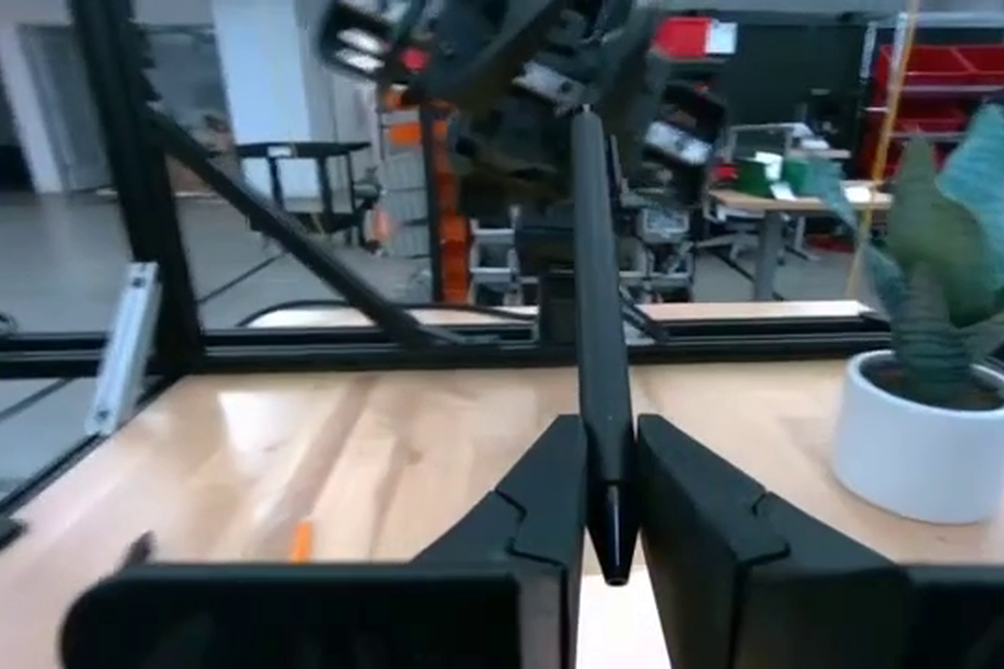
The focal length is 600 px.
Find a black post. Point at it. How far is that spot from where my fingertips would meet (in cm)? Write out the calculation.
Where the fingertips would meet: pixel (605, 440), depth ≈ 10.9 cm
Black post: pixel (105, 28), depth ≈ 45.4 cm
Forward = object depth − fingertip depth = 45.4 − 10.9 = 34.5 cm
Right of the fingertips ≈ -34.9 cm
Down from the fingertips ≈ -25.5 cm
Straight-line distance = √(forward² + right² + down²) = √(34.5² + (-34.9)² + (-25.5)²) = 55.3 cm
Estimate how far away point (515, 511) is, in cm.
6.8
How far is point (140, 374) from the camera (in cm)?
48.9
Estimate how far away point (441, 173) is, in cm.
242.8
